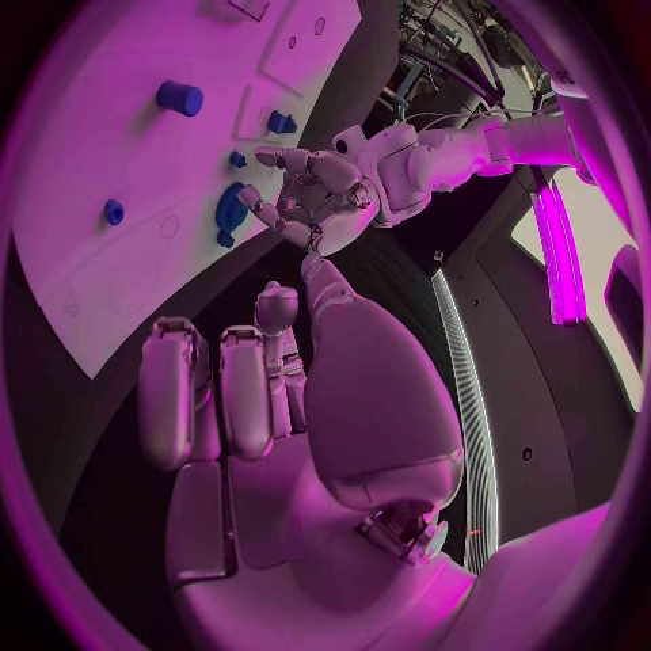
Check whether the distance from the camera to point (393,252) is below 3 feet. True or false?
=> False
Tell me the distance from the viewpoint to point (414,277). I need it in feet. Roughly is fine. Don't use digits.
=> Eight feet
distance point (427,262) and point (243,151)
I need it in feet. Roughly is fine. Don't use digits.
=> Eleven feet
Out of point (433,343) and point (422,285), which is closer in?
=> Point (433,343)
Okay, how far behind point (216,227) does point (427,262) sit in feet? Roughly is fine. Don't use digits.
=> Nine feet
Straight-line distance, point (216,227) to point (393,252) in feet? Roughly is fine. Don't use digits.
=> Eight feet
